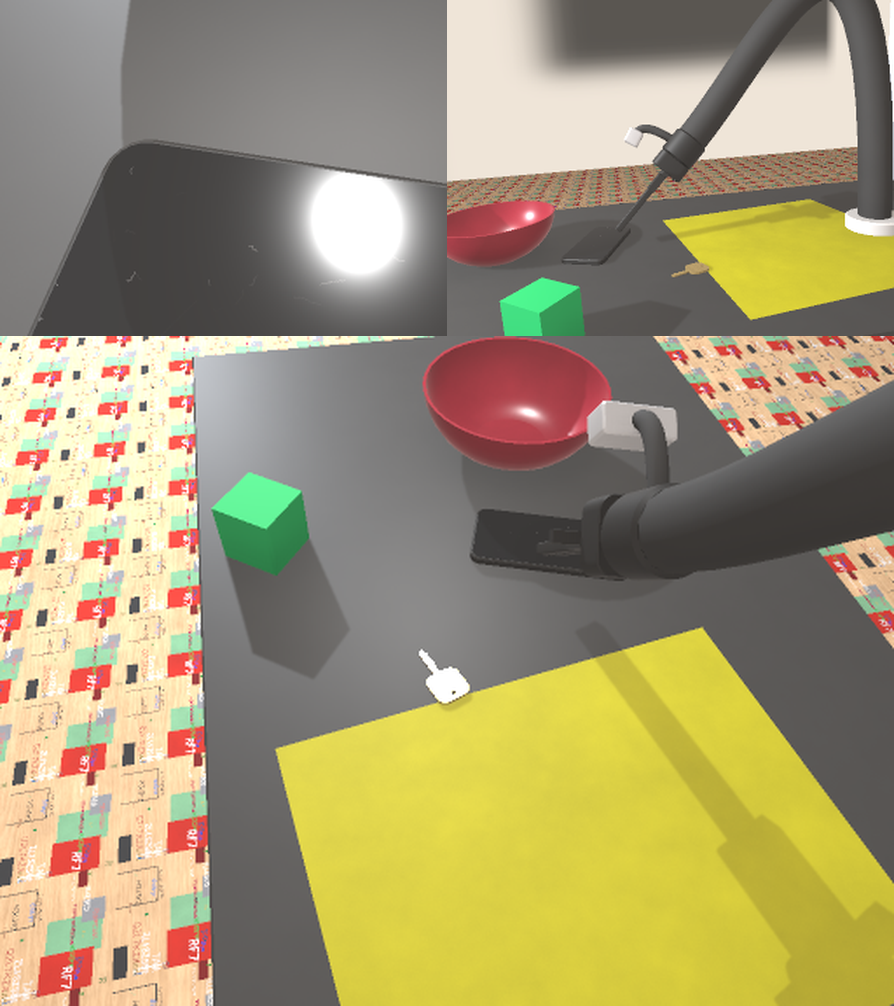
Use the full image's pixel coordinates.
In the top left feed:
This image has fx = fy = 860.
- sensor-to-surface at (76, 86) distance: 0.22 meters
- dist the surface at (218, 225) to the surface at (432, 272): 0.05 meters
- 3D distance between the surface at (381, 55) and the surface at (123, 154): 0.06 meters
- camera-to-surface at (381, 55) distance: 0.20 meters
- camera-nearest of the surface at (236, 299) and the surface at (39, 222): the surface at (236, 299)
